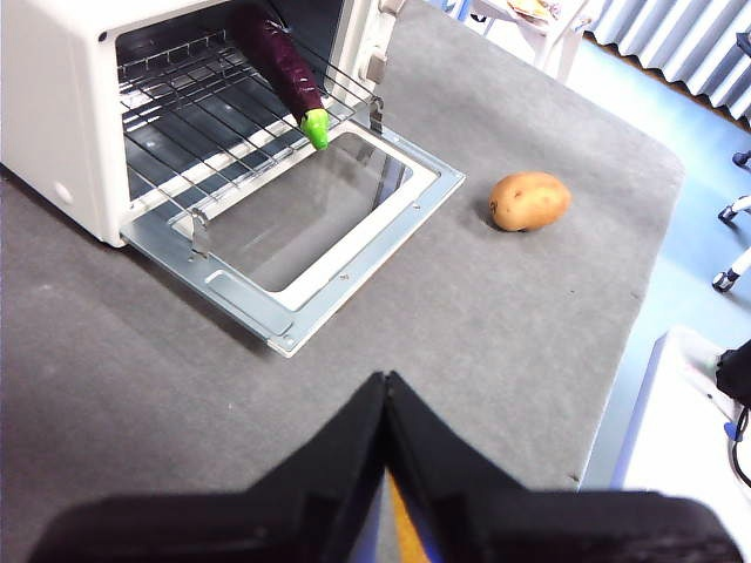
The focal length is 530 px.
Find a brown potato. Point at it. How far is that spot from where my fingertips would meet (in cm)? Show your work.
Where the fingertips would meet: pixel (388, 410), depth ≈ 12.3 cm
Brown potato: pixel (530, 199), depth ≈ 55.7 cm
Forward = object depth - fingertip depth = 55.7 - 12.3 = 43.4 cm
Right of the fingertips ≈ 15.2 cm
Down from the fingertips ≈ -11.6 cm
Distance = √(forward² + right² + down²) = √(43.4² + 15.2² + (-11.6)²) = 47.4 cm
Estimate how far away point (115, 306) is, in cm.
40.5
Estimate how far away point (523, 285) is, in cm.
54.5
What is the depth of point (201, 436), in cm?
36.4
